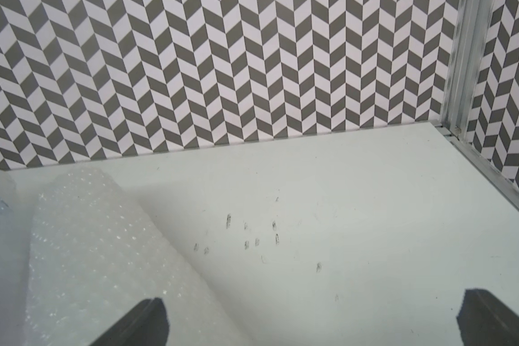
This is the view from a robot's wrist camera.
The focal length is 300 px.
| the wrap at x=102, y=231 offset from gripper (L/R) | left: 13 centimetres |
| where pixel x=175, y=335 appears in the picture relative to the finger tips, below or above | below |
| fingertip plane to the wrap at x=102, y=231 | 10 centimetres |
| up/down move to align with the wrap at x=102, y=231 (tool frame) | down: 7 centimetres |
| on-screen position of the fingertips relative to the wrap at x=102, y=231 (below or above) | below |
